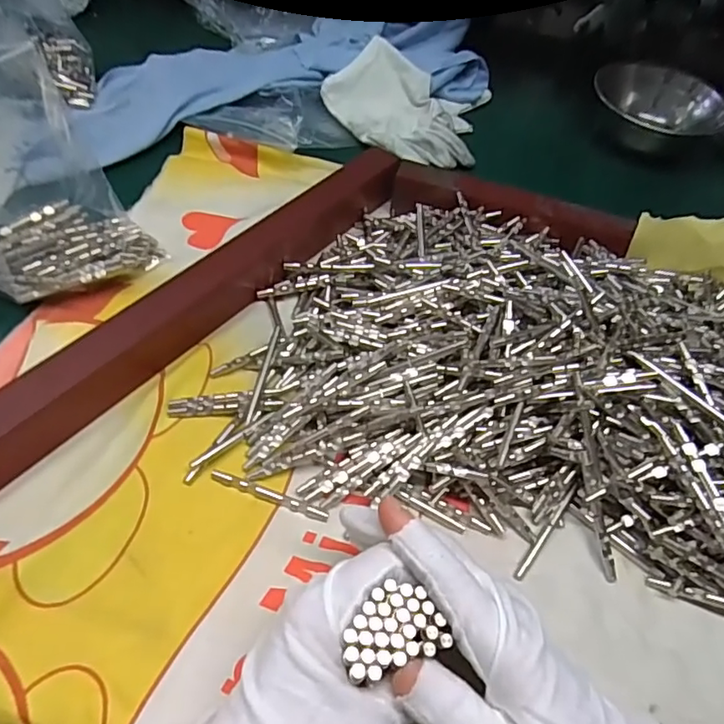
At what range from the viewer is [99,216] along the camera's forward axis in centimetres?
39.8

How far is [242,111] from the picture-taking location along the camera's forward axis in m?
0.502

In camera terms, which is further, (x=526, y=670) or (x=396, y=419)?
(x=396, y=419)

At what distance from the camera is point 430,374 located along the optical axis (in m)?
0.330

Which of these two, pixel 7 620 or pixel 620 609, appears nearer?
pixel 7 620

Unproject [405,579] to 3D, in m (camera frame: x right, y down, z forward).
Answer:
(0.018, 0.088, 0.227)

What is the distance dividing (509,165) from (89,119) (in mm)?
581

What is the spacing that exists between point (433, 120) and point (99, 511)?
43.2 centimetres

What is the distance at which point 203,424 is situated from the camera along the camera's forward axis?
33.5 cm

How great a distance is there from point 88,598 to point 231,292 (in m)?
0.199

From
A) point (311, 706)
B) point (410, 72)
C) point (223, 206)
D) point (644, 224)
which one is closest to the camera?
point (311, 706)

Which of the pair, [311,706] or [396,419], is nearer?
[311,706]

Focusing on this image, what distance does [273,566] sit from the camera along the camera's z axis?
291mm

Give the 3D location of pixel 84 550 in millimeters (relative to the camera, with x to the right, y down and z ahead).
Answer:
(-139, 95, 284)

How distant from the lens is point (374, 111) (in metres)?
0.537

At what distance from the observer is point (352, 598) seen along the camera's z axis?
0.721 feet

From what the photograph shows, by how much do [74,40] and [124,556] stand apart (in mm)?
494

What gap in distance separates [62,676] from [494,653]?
19.0 cm

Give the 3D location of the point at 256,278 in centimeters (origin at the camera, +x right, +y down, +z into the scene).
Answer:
(-7.4, -5.8, 39.3)

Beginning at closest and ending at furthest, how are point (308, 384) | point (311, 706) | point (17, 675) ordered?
1. point (311, 706)
2. point (17, 675)
3. point (308, 384)

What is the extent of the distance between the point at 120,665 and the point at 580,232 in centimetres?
39.7

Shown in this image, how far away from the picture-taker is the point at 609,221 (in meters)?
0.418

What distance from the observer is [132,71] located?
1.799 ft
